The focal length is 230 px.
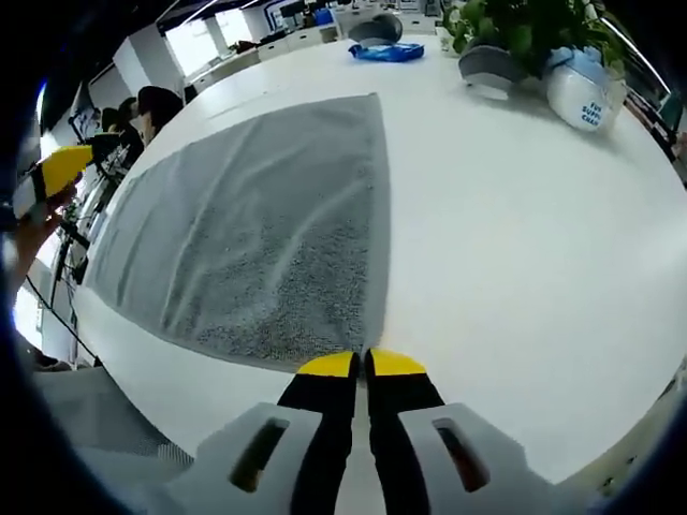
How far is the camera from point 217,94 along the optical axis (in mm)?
548

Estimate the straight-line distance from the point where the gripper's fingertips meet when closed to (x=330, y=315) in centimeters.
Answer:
3.2

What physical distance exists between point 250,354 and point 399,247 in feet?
0.413

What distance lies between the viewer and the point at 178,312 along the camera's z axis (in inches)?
6.15

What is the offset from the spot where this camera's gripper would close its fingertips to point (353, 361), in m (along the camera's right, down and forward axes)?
(-0.012, -0.003, -0.029)

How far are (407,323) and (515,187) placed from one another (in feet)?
0.497

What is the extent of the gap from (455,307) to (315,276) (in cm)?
9.3

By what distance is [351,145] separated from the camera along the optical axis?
0.212m

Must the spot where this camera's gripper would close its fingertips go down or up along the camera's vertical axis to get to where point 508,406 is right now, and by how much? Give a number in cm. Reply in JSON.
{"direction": "down", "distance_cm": 3.7}

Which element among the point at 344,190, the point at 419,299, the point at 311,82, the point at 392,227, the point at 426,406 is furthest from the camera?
the point at 311,82

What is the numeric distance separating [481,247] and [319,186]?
0.140 meters

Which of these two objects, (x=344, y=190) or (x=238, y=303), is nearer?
(x=238, y=303)

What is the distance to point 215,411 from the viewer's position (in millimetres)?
113

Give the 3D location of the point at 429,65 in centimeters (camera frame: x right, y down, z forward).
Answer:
(15.1, -37.5, 32.6)

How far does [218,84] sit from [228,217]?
1051 millimetres

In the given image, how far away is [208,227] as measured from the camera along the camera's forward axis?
7.70 inches

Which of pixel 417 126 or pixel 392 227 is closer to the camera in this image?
pixel 392 227

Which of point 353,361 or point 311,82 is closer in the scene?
point 353,361

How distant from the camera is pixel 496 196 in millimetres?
156

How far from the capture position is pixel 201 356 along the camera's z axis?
135 mm

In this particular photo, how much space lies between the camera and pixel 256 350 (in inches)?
5.20

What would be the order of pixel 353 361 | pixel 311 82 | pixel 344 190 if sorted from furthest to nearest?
pixel 311 82, pixel 344 190, pixel 353 361

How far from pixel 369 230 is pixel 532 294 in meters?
0.126

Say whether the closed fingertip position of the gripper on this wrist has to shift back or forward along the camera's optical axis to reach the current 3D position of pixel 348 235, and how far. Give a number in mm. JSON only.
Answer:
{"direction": "forward", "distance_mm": 34}

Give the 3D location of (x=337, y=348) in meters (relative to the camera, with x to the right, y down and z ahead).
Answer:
(-0.010, 0.057, 0.126)

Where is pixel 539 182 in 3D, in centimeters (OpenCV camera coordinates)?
(17.5, -6.5, 15.5)

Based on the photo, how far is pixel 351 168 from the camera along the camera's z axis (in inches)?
7.66
